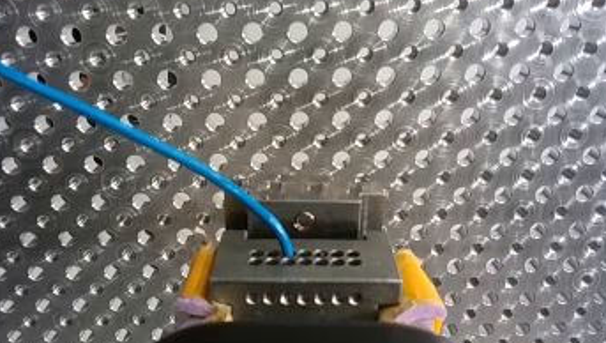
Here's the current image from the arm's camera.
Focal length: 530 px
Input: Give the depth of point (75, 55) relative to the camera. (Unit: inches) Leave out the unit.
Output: 9.5
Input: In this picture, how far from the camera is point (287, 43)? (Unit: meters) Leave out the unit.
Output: 0.239
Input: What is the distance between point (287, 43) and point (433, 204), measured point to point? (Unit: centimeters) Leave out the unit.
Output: 10.7
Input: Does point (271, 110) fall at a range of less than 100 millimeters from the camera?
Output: No
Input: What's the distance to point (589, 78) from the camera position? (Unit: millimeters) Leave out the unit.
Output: 246
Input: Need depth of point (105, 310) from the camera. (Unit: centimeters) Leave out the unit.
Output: 28.6
